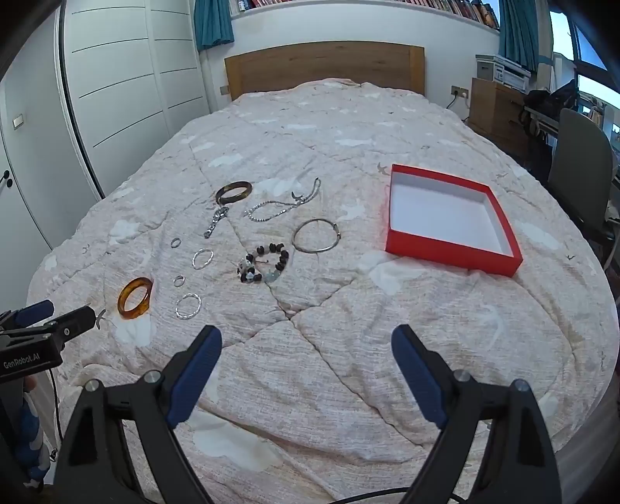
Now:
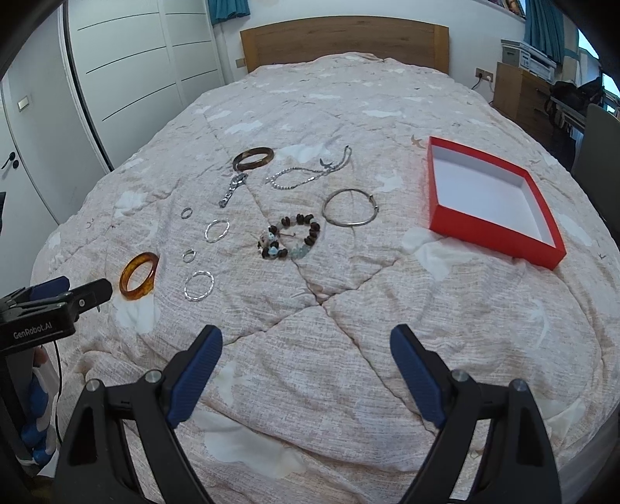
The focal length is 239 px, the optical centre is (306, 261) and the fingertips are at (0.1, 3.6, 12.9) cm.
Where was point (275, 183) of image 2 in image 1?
[252, 216]
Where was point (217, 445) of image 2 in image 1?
[205, 441]
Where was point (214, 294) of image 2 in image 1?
[201, 313]
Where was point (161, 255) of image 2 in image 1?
[154, 280]
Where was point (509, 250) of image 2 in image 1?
[463, 263]
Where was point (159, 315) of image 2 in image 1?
[155, 330]
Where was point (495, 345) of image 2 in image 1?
[442, 347]
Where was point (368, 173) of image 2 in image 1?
[333, 203]
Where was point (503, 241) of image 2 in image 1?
[456, 256]
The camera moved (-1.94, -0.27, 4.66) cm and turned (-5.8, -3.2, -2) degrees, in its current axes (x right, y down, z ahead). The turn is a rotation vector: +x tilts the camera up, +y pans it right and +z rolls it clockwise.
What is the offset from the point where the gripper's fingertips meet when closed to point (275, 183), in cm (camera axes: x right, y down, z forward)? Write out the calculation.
Same point in image 1: (252, 216)
Lens distortion: small
With the camera's turn undone = (252, 216) rotated by (5.8, 3.2, 2) degrees = (267, 189)
Shift in x = 267 - 275 = -8 px, too small to triangulate
Depth ~ 32.6 cm
Right of the camera ~ -4.5 cm
Down from the camera ~ -11.0 cm
From the fingertips = (right, down, depth) - fingertips = (-4.5, -11.0, 32.6) - (0.1, 3.6, 12.9) = (-4.6, -14.6, 19.7) cm
Would closing now pinch that exact spot? no
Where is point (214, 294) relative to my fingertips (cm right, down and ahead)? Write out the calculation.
Same point in image 1: (201, 313)
Lens distortion: too large to triangulate
Depth ~ 23.4 cm
Right of the camera ~ -9.6 cm
Down from the camera ~ 3.4 cm
From the fingertips = (right, down, depth) - fingertips = (-9.6, 3.4, 23.4) - (0.1, 3.6, 12.9) = (-9.7, -0.2, 10.5) cm
Would closing now pinch that exact spot? no
